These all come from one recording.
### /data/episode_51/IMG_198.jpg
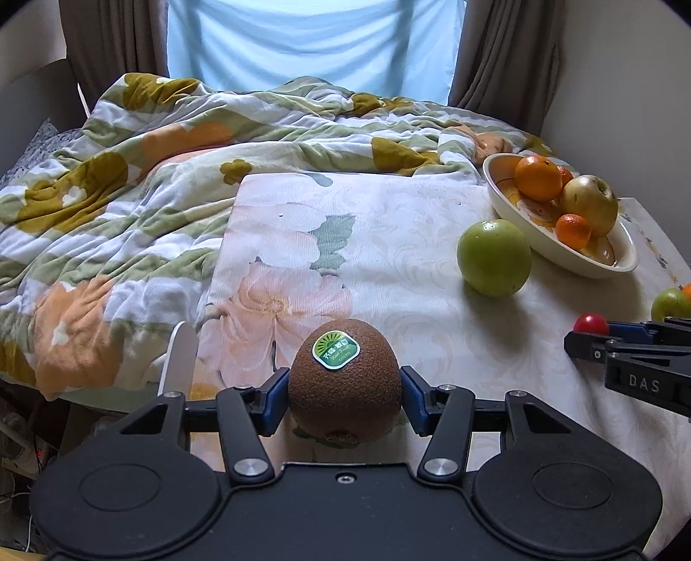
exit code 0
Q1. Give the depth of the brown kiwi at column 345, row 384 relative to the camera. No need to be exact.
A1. 12 cm.

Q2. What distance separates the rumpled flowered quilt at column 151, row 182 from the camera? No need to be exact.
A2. 57 cm.

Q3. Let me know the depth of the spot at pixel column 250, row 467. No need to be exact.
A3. 6 cm.

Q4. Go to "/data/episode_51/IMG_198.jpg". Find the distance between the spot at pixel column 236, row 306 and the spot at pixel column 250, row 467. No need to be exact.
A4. 14 cm.

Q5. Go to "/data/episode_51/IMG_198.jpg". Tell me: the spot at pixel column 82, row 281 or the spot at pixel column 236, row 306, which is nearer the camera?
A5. The spot at pixel column 236, row 306.

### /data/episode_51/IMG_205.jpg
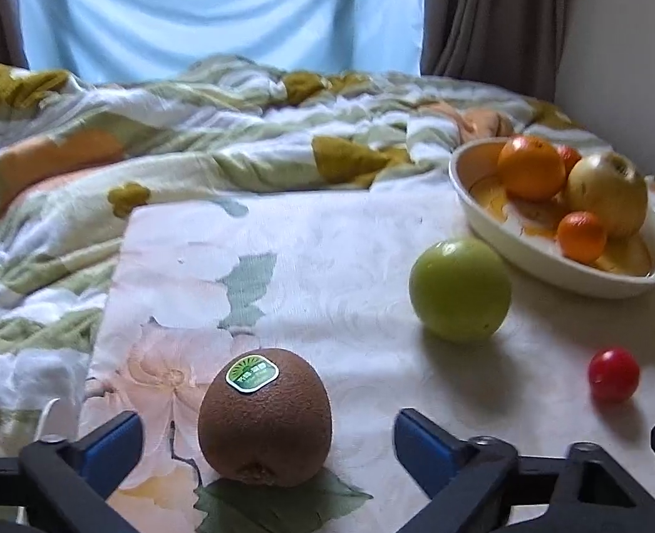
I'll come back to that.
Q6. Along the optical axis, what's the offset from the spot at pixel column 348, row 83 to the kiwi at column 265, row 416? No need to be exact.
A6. -96 cm.

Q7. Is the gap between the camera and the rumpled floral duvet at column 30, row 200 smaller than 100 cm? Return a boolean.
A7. True

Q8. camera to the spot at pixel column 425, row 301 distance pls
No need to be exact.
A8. 23 cm.

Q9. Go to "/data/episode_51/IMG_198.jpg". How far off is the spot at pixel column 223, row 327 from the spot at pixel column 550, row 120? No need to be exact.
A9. 155 cm.

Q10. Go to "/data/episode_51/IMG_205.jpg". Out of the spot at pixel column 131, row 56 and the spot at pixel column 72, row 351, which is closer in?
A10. The spot at pixel column 72, row 351.

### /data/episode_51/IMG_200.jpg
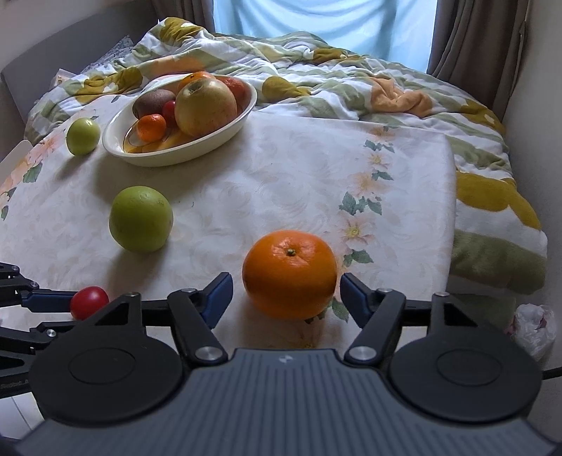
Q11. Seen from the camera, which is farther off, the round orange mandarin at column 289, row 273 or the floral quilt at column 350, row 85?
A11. The floral quilt.

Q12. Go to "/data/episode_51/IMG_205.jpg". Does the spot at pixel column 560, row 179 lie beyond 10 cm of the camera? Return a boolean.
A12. True

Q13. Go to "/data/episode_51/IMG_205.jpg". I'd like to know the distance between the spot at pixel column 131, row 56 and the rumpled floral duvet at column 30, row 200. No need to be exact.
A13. 89 cm.

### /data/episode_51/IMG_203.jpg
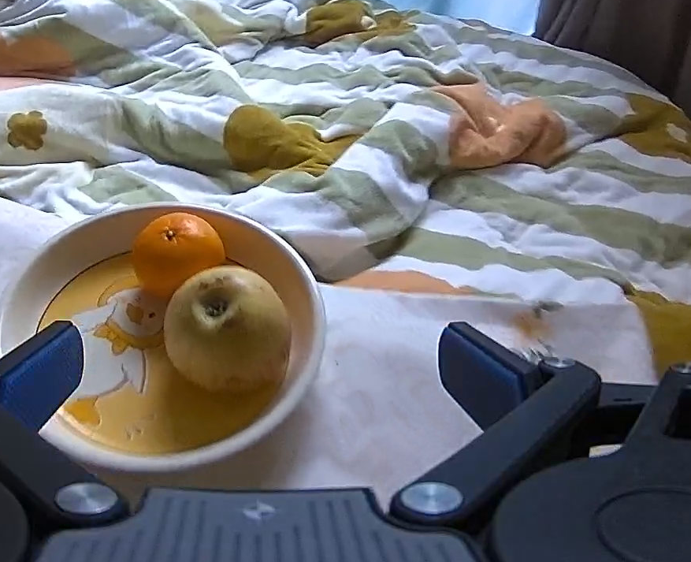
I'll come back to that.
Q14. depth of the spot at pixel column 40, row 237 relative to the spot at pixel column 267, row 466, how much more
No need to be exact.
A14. 9 cm.

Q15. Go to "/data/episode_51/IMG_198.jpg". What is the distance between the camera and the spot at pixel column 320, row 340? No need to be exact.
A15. 13 cm.

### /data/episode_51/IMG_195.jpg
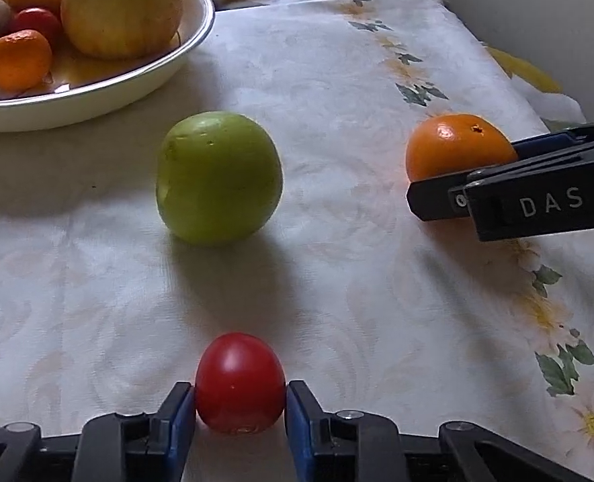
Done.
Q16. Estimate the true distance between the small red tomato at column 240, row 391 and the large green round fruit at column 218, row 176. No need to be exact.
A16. 8 cm.

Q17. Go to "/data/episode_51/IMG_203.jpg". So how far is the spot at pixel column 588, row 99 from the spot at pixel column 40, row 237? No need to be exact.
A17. 90 cm.

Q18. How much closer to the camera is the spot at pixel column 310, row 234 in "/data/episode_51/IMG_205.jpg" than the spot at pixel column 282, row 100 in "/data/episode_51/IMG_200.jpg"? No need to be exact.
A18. 36 cm.

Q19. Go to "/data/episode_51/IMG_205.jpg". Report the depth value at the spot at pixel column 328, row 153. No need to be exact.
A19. 73 cm.

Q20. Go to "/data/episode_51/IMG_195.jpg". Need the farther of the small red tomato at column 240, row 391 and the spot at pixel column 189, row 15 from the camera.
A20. The spot at pixel column 189, row 15.

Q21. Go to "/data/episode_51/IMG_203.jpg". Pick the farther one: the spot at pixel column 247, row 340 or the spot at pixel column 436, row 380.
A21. The spot at pixel column 436, row 380.

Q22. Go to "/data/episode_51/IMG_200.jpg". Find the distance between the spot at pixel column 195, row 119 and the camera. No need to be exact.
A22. 24 cm.

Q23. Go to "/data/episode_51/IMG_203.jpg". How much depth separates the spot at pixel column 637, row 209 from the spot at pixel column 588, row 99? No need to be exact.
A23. 17 cm.

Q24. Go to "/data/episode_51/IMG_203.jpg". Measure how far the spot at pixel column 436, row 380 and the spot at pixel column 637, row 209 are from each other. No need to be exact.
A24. 57 cm.

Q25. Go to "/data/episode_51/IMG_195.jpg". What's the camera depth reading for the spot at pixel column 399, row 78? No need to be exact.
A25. 32 cm.

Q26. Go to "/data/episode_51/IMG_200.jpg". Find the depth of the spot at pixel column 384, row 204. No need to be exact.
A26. 22 cm.

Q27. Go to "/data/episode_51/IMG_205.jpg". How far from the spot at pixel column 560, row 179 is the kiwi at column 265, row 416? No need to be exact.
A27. 30 cm.

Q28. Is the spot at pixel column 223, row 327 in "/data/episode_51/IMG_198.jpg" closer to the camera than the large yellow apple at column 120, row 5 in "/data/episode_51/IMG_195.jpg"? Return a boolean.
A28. True

